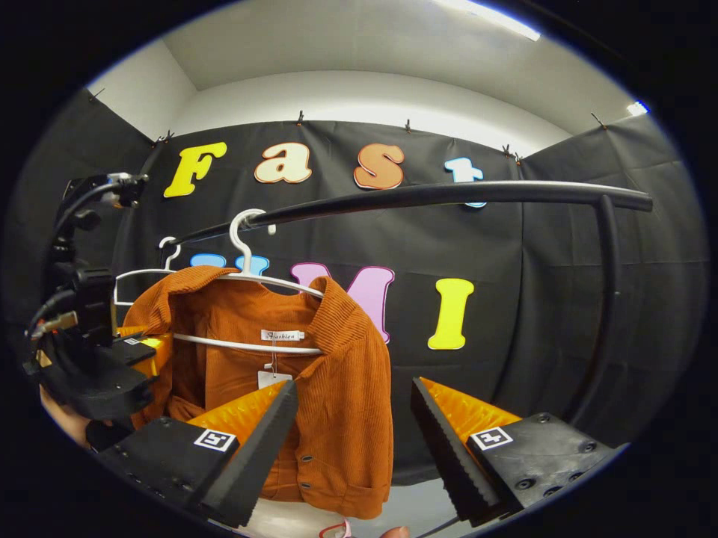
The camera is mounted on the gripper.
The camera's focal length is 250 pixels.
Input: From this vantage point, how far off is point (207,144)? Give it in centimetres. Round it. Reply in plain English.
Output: 78 cm from the camera.
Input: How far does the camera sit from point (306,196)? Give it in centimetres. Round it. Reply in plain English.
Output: I'd estimate 81 cm.
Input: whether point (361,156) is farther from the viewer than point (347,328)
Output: Yep.
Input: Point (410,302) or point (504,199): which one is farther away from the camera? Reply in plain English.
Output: I think point (410,302).
